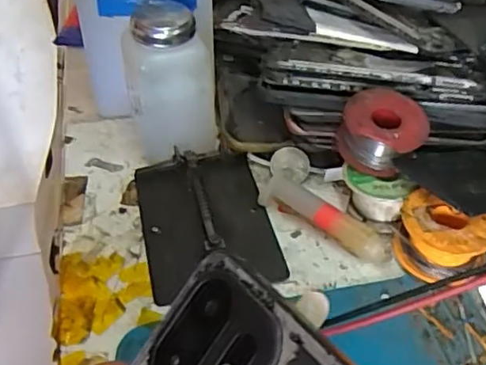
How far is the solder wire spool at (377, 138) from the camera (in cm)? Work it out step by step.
Opposite edges: (336, 133), (429, 132)
True size: about 6.0 cm
Apparent size = sqrt((429 - 336)^2 + (133 - 132)^2) = 93 px
Focal length: about 590 px
Depth = focal length * true size / apparent size = 590 * 6.0 / 93 = 38.1 cm
